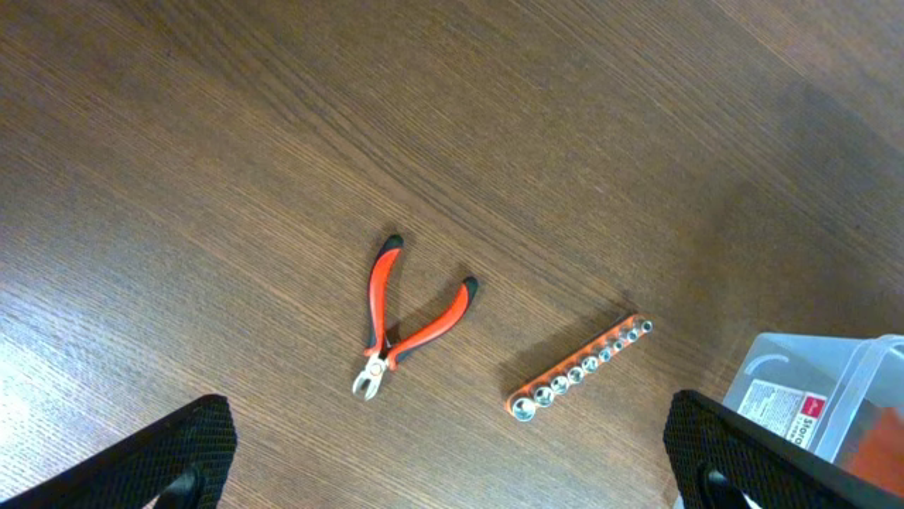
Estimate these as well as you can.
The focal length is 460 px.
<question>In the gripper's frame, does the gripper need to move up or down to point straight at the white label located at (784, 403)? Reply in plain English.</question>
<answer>In the gripper's own frame, pointing straight at the white label located at (784, 403) requires the gripper to move down.</answer>
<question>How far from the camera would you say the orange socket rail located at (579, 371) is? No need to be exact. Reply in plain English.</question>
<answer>0.32 metres, roughly.</answer>
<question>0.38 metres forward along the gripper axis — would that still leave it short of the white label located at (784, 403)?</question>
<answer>no</answer>
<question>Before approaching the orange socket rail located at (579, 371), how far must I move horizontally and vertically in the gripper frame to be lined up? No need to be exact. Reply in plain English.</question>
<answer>Move the gripper 0.09 metres to the right and 0.14 metres down.</answer>
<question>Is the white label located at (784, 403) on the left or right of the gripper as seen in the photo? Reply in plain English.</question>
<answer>Easy: right.</answer>
